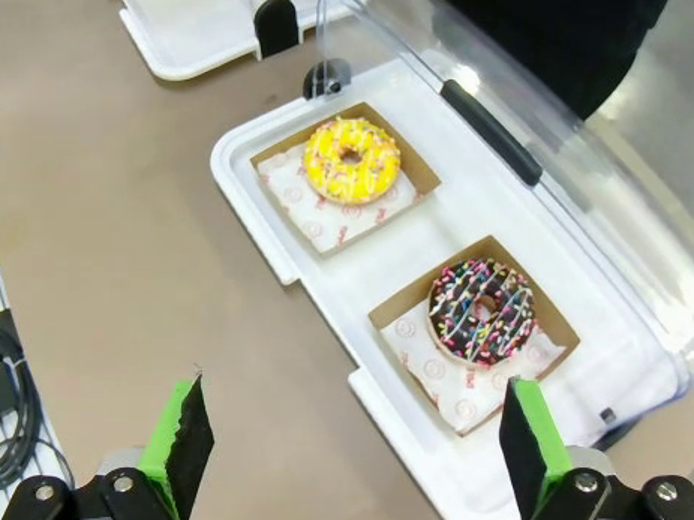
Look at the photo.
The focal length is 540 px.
The depth of the dark sprinkled donut seen at x=481, y=312 is 17.5 in.
Pixel x=203, y=379 lies at roughly 17.9 in from the camera.
Measured from the camera, the farther of pixel x=132, y=3 and the yellow donut seen at x=351, y=159 is pixel x=132, y=3.
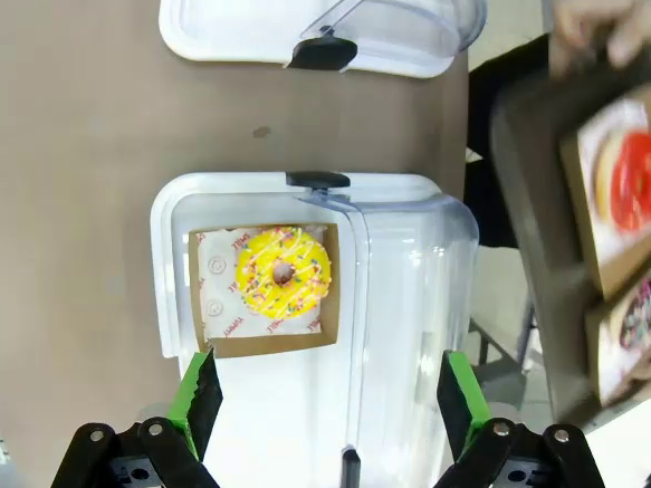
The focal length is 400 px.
The depth of the yellow donut seen at x=285, y=273 is 15.4 in.
Pixel x=168, y=240 lies at roughly 13.9 in from the camera.
Measured from the camera, the farther of pixel x=236, y=432 and pixel x=128, y=168 is pixel x=236, y=432.
